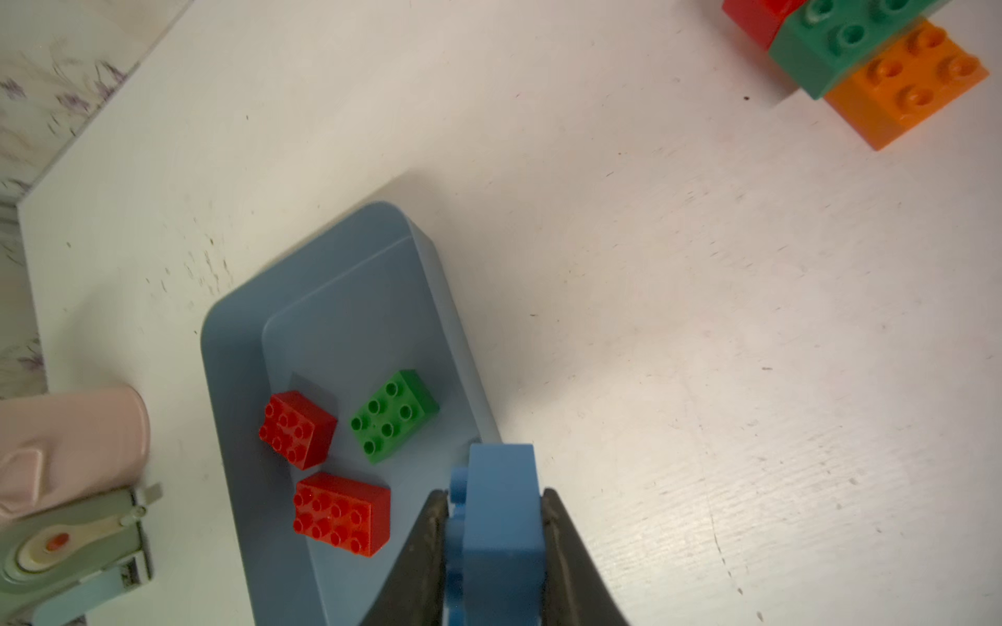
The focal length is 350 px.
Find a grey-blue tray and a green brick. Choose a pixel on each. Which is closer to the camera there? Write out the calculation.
Grey-blue tray: at (233, 353), depth ≈ 26.8 cm
Green brick: at (392, 416), depth ≈ 21.8 cm
Comparison: 21.8 < 26.8
Answer: green brick
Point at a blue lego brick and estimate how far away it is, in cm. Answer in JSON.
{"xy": [499, 520], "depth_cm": 7.8}
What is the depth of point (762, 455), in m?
0.172
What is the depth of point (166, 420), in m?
0.321
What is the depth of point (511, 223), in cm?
22.3
